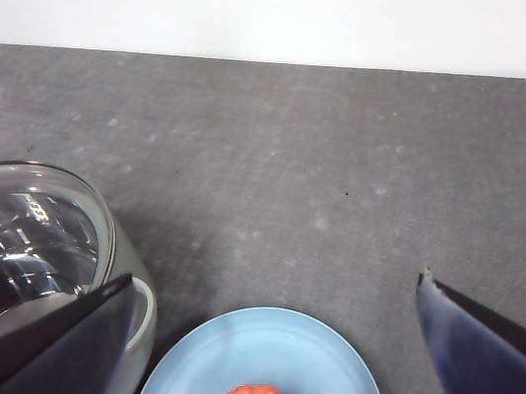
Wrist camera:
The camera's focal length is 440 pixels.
Distance between end-effector fingertips and the blue plate at (x=279, y=348) (cm)? A rough figure will do.
=> 29cm
Give the horizontal offset in the image from the fingertips to the lid at (x=33, y=239). Report lengths in cm. A rough figure will do.
=> left by 23cm
How far back from the lens is the lid at (x=33, y=239) (cm)? A rough figure will do.
=> 43cm
